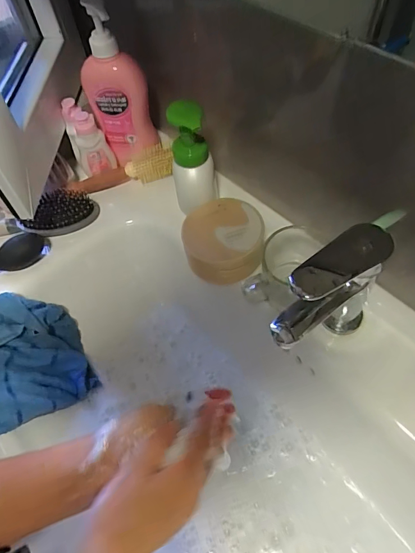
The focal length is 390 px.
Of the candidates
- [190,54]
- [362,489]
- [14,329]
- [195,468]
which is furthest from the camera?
[190,54]

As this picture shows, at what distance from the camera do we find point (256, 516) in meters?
0.45

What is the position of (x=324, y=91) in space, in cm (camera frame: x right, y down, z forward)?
(22.1, -35.1, 72.7)

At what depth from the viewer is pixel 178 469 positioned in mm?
306

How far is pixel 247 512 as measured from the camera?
45.8 cm

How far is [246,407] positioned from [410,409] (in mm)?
198

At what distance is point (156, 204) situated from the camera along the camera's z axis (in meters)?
0.60

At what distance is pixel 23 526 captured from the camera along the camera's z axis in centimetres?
29.3

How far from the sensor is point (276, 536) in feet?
1.44

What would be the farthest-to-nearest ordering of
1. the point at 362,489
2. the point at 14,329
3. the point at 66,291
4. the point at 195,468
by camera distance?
the point at 66,291 > the point at 14,329 > the point at 362,489 > the point at 195,468

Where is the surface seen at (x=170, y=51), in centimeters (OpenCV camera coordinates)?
(-6.4, -39.2, 66.9)

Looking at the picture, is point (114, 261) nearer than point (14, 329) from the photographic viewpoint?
No

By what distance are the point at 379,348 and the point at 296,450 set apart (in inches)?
6.63

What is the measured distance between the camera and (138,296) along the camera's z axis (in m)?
0.59

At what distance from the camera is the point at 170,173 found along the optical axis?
0.60 m

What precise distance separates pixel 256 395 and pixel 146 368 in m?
0.16

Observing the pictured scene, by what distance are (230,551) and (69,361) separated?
307mm

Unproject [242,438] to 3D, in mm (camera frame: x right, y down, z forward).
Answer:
(45, 210, 504)

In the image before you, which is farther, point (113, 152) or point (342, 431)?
point (113, 152)

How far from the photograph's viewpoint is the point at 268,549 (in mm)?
430

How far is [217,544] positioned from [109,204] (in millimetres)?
471

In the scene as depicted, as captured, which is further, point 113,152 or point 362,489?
point 113,152

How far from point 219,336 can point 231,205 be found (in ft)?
0.63
